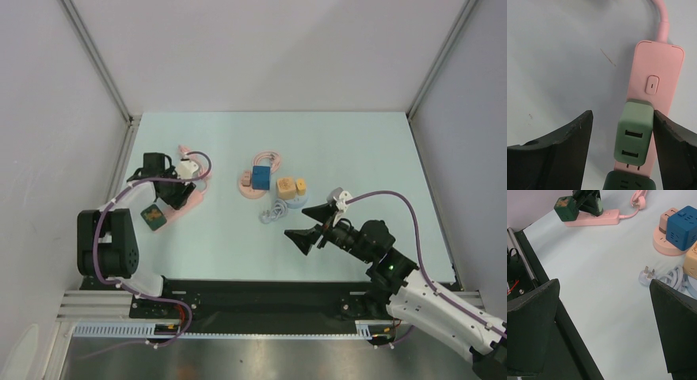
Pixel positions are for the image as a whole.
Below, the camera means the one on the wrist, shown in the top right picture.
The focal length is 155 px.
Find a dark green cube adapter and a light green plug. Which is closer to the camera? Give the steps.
Dark green cube adapter: at (628, 183), depth ≈ 16.1 cm
Light green plug: at (634, 136), depth ≈ 11.0 cm
Comparison: 11.0 < 16.1
Closer to the camera: light green plug
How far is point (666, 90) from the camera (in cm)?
14.0
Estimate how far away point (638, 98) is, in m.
0.146
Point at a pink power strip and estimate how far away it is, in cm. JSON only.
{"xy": [658, 67], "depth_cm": 13.5}
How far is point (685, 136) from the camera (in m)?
0.084
